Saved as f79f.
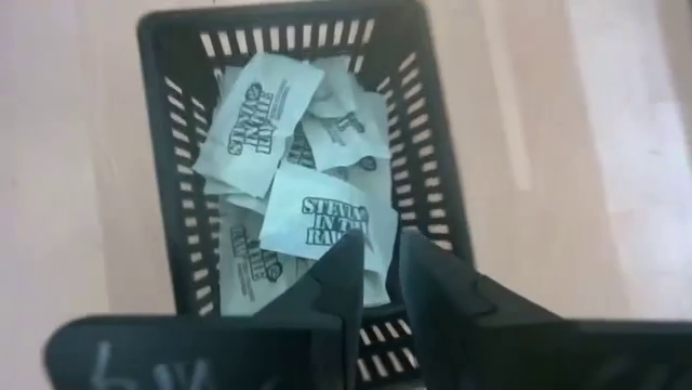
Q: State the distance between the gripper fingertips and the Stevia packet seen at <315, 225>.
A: 1.4 inches
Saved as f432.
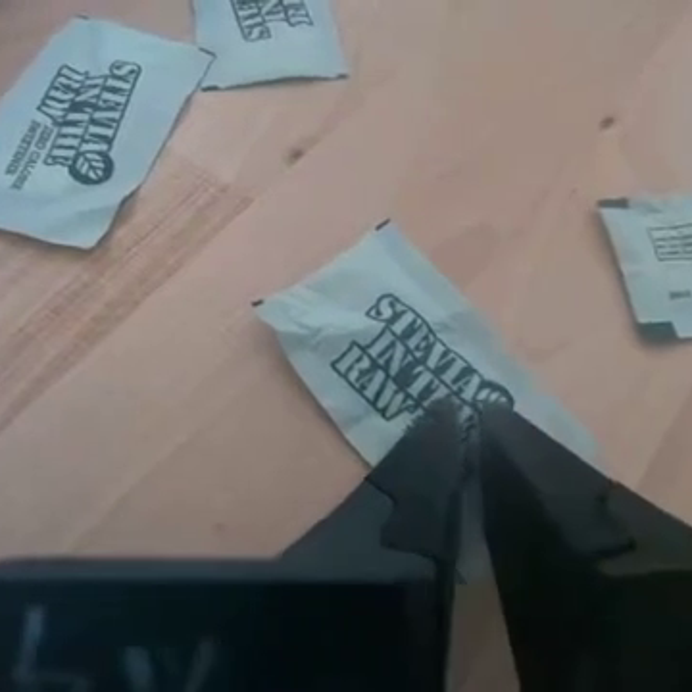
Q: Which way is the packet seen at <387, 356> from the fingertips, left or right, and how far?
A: Left by 0.5 inches
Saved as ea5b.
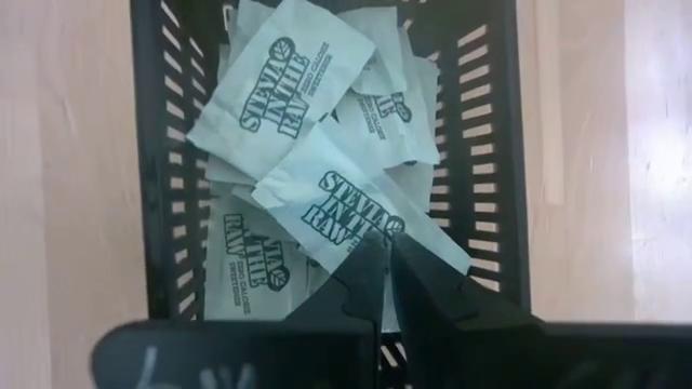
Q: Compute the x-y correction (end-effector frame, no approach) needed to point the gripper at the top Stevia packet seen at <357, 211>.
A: Left by 0.3 inches, up by 0.5 inches
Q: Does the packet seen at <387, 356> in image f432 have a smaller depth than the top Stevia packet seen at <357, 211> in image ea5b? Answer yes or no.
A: Yes
